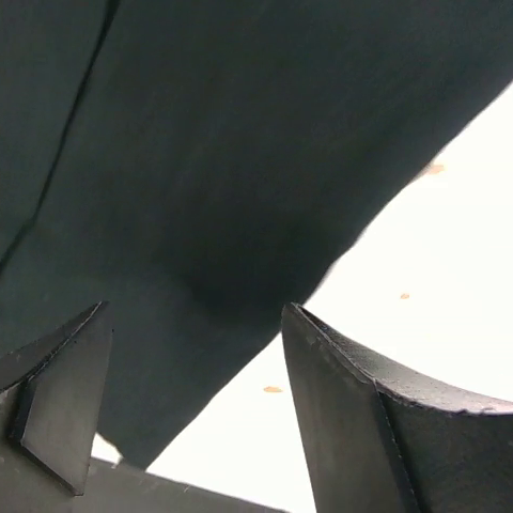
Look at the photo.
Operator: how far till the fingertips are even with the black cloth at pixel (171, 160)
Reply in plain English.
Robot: 1.9 in in the pointing direction.
